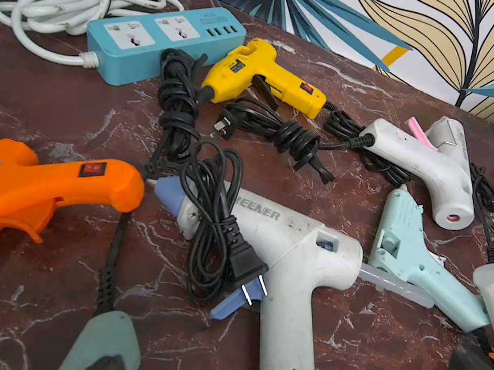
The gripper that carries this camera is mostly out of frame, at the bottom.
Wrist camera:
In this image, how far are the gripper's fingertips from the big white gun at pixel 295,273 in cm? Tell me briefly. Close to 14.6 centimeters.
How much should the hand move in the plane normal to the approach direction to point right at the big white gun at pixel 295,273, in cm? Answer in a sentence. The gripper should go 0.7 centimeters to the right and 7.8 centimeters down.
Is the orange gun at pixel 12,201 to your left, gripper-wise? yes
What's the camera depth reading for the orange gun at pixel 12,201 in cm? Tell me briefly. 20.1 centimeters or so.
